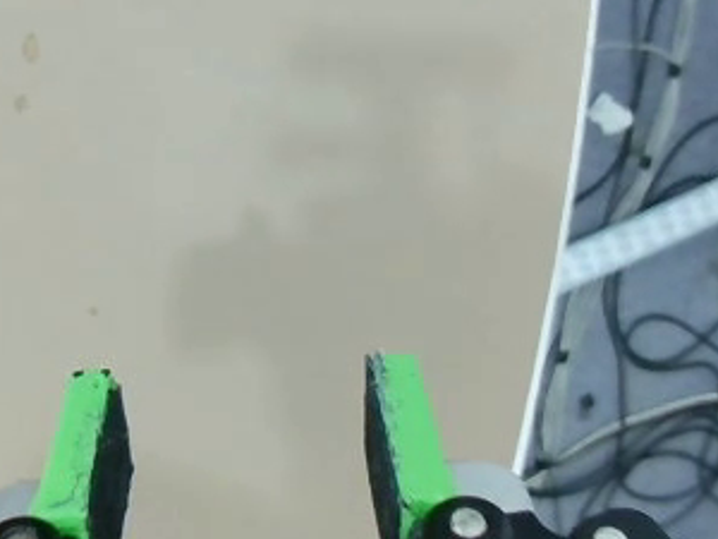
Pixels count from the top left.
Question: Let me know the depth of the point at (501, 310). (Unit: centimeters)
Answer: The camera is 36.4 cm from the point at (501, 310).

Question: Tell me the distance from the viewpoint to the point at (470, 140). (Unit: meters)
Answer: Maybe 0.349 m.

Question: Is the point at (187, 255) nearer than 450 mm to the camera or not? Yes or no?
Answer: Yes.

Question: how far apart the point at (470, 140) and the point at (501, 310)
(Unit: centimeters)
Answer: Just about 7.2 cm.

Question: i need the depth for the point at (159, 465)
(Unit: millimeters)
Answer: Roughly 361 mm.

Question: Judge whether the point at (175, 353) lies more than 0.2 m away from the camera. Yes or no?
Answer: Yes.

